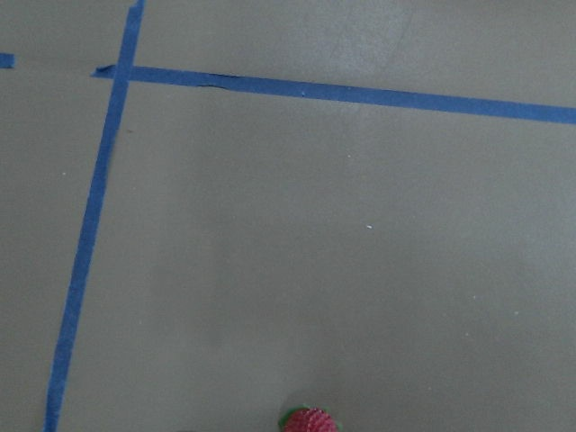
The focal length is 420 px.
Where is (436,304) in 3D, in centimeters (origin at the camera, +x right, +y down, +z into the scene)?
(8.1, 5.0, 23.0)

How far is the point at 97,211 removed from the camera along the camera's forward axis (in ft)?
0.805

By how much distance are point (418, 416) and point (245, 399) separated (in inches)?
3.65

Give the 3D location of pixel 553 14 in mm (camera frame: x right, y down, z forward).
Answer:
(164, -124, 256)

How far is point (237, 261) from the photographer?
0.780 feet

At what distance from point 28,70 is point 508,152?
0.981 ft

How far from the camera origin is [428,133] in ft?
0.809

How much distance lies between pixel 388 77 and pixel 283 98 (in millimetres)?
65

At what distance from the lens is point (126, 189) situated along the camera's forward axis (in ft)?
0.811

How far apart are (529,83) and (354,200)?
0.421 ft

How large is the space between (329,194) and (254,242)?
0.170ft

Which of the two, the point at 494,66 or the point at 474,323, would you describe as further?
the point at 494,66

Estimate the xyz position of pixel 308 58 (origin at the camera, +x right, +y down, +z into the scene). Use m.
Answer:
(0.012, -0.096, 0.257)

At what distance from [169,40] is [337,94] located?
0.111 metres

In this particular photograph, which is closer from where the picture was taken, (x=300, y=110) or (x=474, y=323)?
(x=474, y=323)

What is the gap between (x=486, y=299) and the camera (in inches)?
9.05

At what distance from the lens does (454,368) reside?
22.4 cm

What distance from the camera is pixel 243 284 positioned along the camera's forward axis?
0.773 ft

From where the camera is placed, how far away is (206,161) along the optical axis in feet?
0.814

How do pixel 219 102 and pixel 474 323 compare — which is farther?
pixel 219 102

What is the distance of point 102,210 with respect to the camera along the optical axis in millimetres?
246
